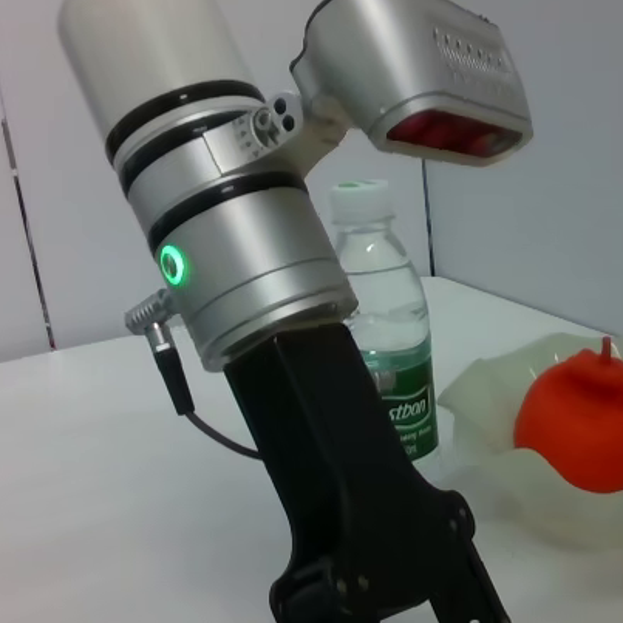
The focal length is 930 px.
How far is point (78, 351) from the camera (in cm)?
88.4
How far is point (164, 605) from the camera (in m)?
0.45
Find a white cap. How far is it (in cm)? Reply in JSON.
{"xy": [360, 203], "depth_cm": 47.8}
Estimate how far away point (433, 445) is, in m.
0.52
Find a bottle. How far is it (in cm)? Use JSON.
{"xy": [391, 326], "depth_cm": 48.9}
